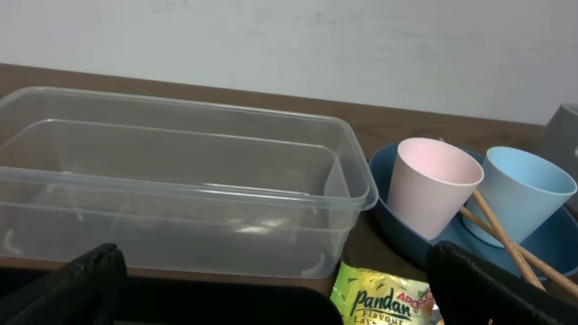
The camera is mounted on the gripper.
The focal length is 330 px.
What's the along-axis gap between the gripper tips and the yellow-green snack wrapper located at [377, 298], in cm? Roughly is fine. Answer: Estimated 9 centimetres.
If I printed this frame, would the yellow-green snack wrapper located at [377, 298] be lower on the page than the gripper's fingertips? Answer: Yes.
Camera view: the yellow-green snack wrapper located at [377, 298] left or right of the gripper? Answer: Hmm, right.
